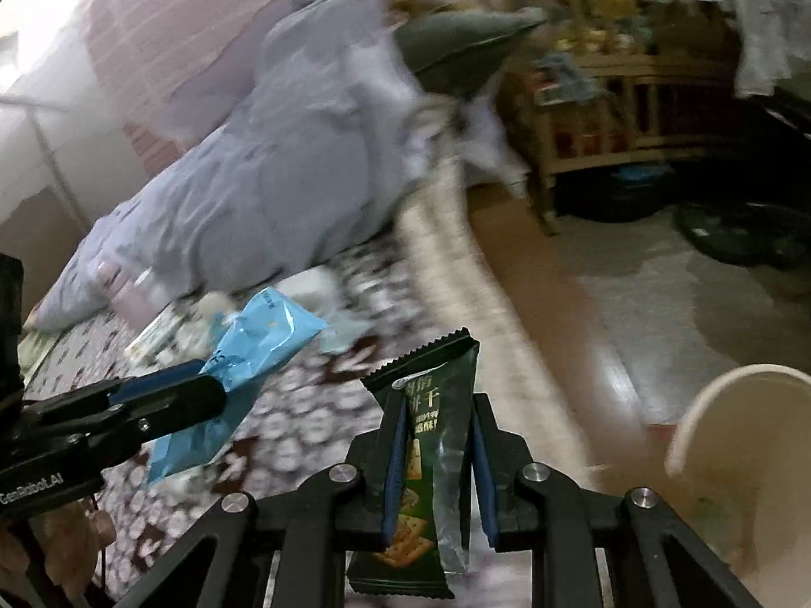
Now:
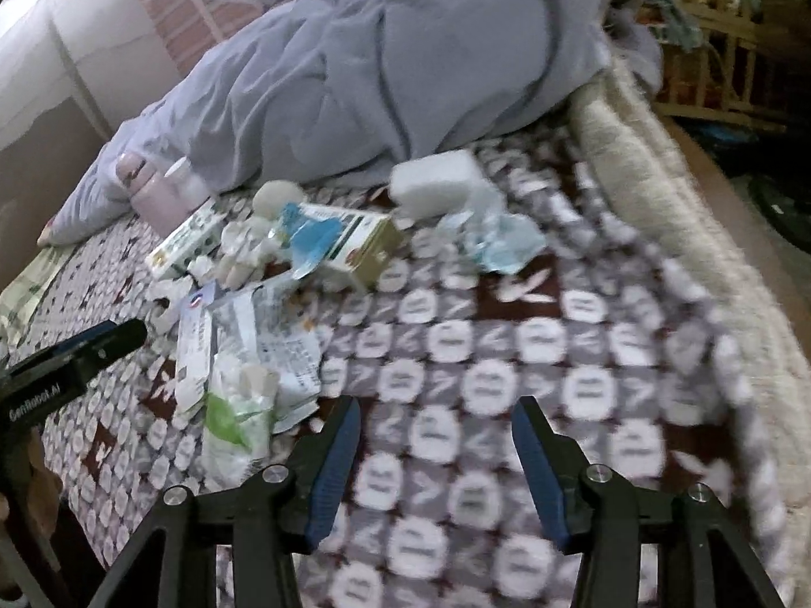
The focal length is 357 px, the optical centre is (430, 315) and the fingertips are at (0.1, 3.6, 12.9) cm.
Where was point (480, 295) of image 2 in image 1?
[326, 369]
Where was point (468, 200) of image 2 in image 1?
[318, 305]
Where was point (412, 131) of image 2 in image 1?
[293, 252]
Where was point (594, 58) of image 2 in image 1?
[404, 173]
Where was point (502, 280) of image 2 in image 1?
[341, 357]
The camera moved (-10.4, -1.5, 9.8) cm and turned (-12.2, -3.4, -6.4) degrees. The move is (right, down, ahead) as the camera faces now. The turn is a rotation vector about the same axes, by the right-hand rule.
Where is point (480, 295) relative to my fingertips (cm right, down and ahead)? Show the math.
Match in image 1: (326, 369)
Lens distortion: small
Corrected for the turn = (326, 369) rotated by (12.2, 3.4, 6.4) degrees = (348, 282)
Parallax in x = 348 - 480 = -132 px
Pixels from centre = 348 - 430 = -82 px
Depth = (focal length · move right - pixels from centre · move ahead) / parallax = (357 · (-10.4) - (-82) · 9.8) / (-132) = (-3712.8 - (-803.6)) / (-132) = -2909.2 / (-132) = 22.0 cm
Right of the camera = (x - centre x) · depth / focal length = (480 - 430) · 22.0 / 357 = 3.1 cm
Down from the camera = (y - centre y) · depth / focal length = (295 - 315) · 22.0 / 357 = -1.2 cm
Offset = (right, down, depth) - fingertips = (3.1, -1.2, 22.0) - (0.1, 3.6, 12.9) = (3.0, -4.8, 9.1) cm
Between the fingers? no
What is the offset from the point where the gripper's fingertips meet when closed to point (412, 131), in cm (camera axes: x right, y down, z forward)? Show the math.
Match in image 1: (293, 252)
Lens distortion: too large to triangulate
Depth ≈ 25.7 cm
Right of the camera ≈ -1.4 cm
Down from the camera ≈ -14.7 cm
Offset = (right, down, depth) - fingertips = (-1.4, -14.7, 25.7) - (0.1, 3.6, 12.9) = (-1.5, -18.3, 12.8) cm
Between the fingers? no
